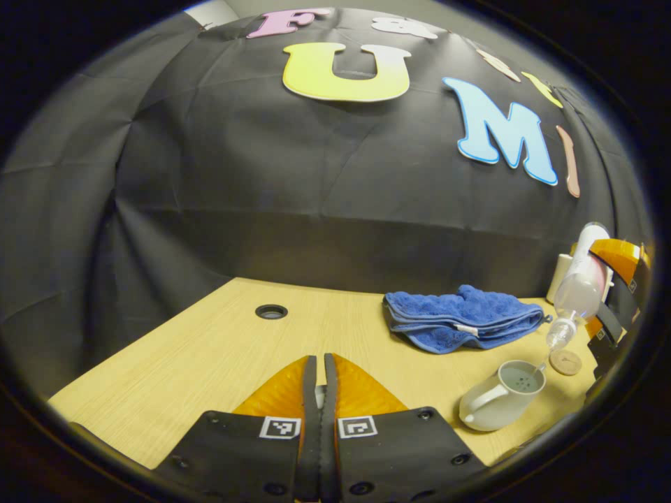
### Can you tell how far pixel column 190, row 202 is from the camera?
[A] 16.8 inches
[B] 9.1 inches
A

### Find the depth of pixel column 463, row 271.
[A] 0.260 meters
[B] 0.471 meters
B

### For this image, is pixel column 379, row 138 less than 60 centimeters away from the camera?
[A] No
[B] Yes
B

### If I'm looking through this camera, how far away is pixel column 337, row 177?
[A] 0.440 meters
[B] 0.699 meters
A

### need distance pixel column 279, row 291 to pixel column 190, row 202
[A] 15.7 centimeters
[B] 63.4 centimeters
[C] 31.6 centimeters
C

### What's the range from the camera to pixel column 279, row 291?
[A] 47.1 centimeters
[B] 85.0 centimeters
A

